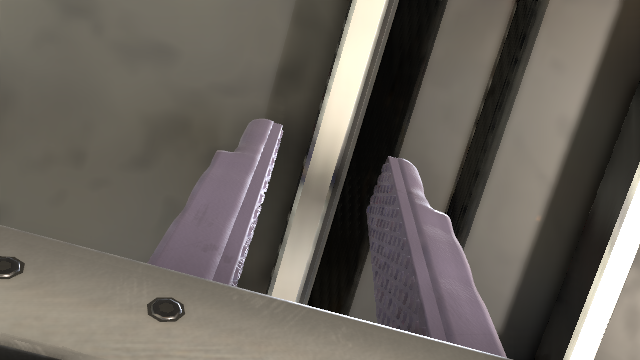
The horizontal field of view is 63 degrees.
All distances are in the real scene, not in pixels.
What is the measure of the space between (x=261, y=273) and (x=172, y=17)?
0.105 meters

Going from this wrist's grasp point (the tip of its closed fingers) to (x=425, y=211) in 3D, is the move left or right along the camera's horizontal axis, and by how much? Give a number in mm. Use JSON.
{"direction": "right", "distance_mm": 27}

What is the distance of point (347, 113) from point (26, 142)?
0.124m

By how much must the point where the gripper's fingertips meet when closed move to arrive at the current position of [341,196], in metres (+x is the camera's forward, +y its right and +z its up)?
(0.162, 0.012, -0.014)

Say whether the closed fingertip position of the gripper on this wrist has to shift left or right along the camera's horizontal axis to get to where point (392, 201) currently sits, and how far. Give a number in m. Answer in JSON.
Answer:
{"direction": "right", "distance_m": 0.019}

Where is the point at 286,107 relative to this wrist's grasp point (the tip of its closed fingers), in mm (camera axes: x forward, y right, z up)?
(17, -15, 25)

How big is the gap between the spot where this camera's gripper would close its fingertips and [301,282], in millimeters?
43

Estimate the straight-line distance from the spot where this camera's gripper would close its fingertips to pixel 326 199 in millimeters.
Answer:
11

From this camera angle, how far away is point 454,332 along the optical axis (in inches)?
3.86

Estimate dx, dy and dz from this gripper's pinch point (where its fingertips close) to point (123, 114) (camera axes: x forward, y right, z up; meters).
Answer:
(0.015, -0.078, 0.022)

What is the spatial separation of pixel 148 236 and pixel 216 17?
0.089m

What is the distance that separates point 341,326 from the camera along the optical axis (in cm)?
7.4

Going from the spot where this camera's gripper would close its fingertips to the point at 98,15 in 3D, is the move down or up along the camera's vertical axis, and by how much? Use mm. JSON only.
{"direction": "up", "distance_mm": 58}

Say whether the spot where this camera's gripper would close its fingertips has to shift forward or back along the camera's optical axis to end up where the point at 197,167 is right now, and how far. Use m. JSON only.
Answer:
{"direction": "forward", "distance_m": 0.019}

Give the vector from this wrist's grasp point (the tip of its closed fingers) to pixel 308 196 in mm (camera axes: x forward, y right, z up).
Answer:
(1, -6, -9)

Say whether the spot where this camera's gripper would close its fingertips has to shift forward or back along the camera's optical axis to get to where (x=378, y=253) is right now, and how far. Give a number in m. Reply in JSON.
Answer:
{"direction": "back", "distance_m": 0.031}

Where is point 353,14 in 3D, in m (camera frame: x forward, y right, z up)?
(0.177, 0.011, 0.056)

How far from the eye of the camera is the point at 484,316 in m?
0.107

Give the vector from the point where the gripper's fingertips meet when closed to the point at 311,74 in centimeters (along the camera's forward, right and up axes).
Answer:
(1.5, -0.5, 3.7)

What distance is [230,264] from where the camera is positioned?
99mm
